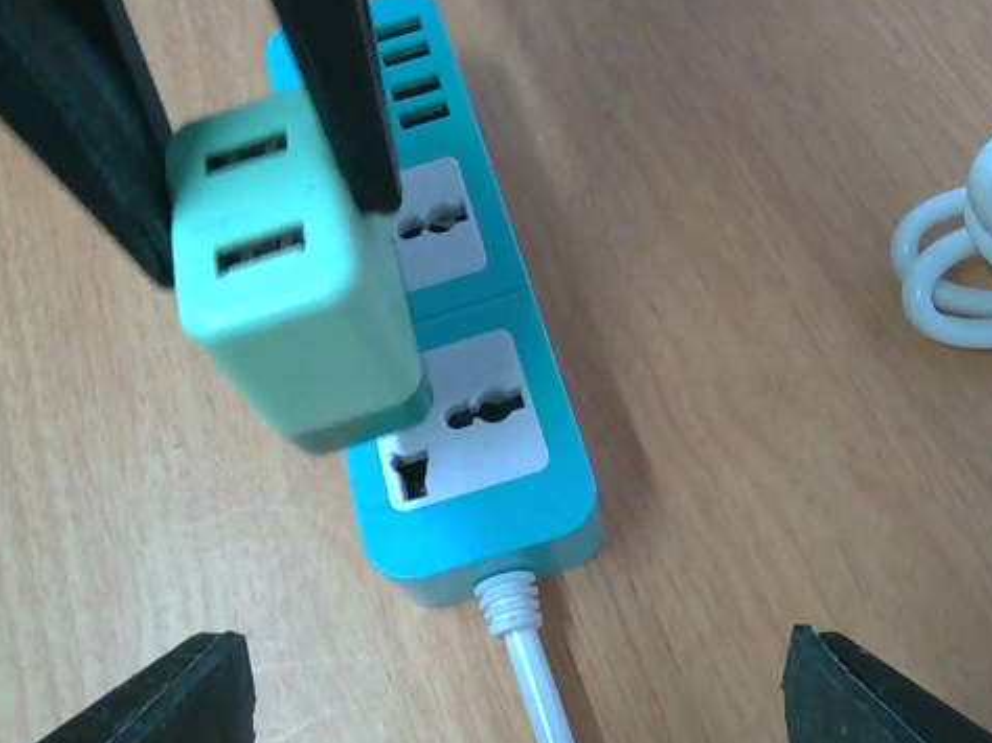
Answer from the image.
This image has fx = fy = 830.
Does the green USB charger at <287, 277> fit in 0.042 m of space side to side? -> yes
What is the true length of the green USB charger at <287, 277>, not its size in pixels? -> 0.053 m
